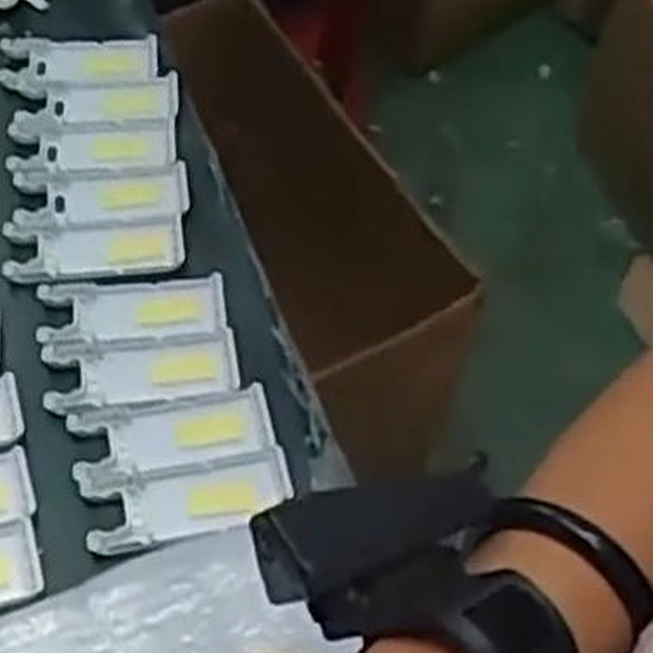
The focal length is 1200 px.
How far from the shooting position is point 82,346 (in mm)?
657

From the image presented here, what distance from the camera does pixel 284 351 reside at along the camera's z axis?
2.203ft

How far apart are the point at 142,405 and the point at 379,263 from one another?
755mm

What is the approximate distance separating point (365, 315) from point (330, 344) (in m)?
0.062

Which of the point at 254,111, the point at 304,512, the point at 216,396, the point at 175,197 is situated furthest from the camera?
the point at 254,111

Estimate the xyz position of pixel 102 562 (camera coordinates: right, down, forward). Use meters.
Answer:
(-0.110, 0.116, 0.594)

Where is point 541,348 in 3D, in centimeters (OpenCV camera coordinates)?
(30.0, 2.8, 171.4)

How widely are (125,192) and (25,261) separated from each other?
0.078 meters

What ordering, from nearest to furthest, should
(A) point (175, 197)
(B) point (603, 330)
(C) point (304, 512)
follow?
1. (C) point (304, 512)
2. (A) point (175, 197)
3. (B) point (603, 330)

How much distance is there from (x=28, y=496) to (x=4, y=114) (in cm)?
26.9

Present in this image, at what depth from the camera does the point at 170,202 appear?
0.719m

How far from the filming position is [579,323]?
169.2cm

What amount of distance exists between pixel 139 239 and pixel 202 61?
0.490m

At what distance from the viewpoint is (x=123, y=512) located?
612mm

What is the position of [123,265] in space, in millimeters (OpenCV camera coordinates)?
(-119, -36, 692)

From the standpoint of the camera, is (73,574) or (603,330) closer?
(73,574)

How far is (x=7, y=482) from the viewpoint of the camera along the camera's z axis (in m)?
0.610

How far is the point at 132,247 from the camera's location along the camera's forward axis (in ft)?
2.290

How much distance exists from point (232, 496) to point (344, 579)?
0.274 metres

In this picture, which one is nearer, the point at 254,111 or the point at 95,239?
the point at 95,239

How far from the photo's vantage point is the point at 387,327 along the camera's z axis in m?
1.429

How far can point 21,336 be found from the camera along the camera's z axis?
656 millimetres
